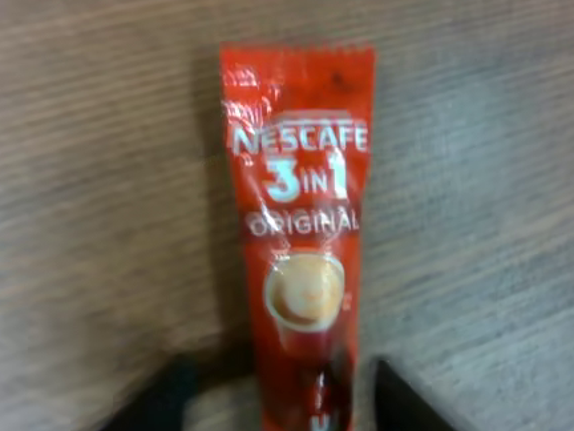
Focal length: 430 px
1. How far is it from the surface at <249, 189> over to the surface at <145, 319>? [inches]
~1.5 inches
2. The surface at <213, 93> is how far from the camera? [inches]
~3.8 inches
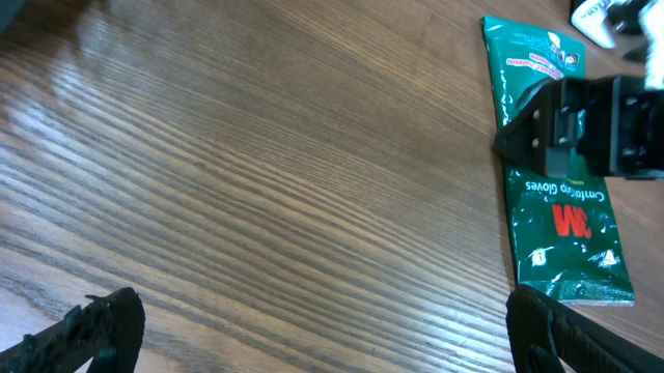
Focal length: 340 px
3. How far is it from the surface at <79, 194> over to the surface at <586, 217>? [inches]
~16.5 inches
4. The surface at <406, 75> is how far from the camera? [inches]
~11.9 inches
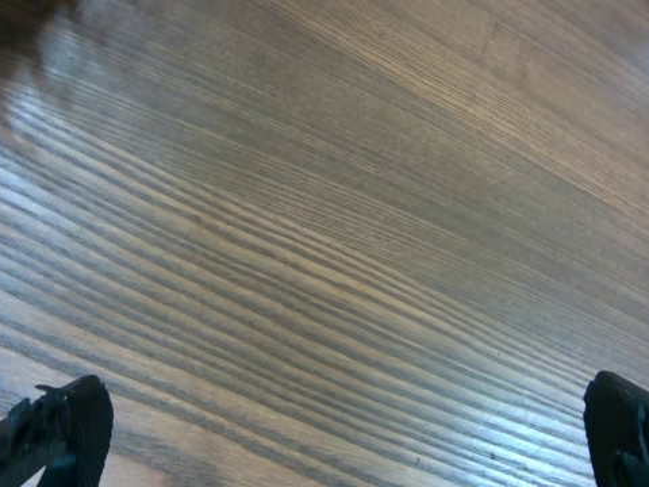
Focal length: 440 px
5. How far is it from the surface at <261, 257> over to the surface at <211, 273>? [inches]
~1.0 inches
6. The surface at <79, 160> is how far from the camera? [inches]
~8.4 inches
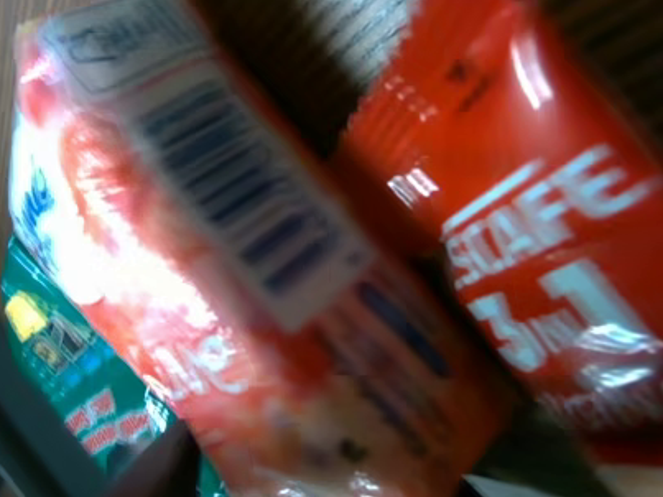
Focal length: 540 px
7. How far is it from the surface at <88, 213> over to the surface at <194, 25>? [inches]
~1.0 inches
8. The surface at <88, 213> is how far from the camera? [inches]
~2.4 inches
